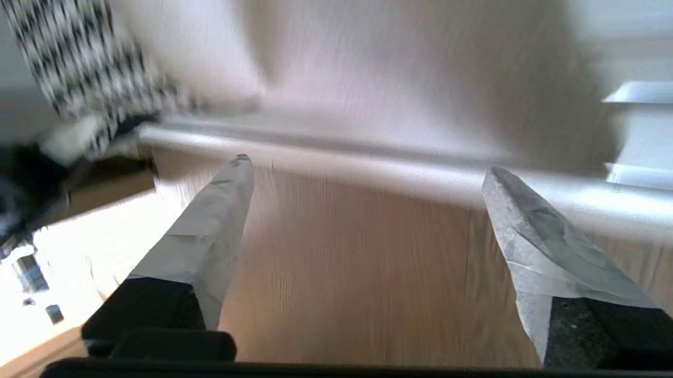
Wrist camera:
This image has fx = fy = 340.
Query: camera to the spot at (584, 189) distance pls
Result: approximately 18.6 cm
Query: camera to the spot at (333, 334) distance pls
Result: approximately 49.9 cm
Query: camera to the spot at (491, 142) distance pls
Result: approximately 20.3 cm
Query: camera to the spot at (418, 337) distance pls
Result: approximately 39.4 cm
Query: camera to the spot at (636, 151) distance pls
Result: approximately 16.4 cm
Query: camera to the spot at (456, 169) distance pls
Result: approximately 22.1 cm
